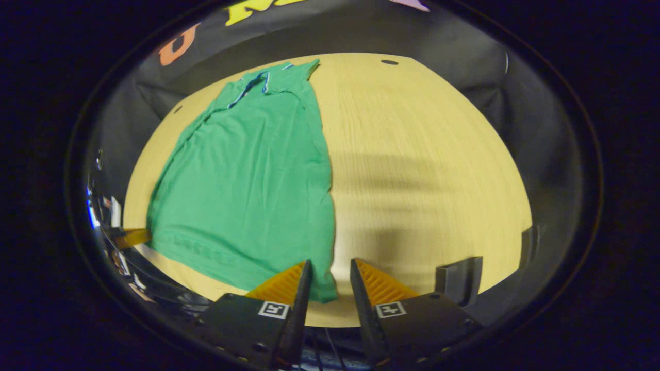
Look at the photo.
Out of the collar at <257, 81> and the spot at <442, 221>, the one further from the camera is the collar at <257, 81>.
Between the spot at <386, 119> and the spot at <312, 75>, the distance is twenty-five centimetres.
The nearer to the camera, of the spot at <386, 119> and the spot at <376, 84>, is the spot at <386, 119>.
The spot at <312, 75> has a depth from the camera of thirty centimetres.
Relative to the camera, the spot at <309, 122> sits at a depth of twenty-one centimetres.
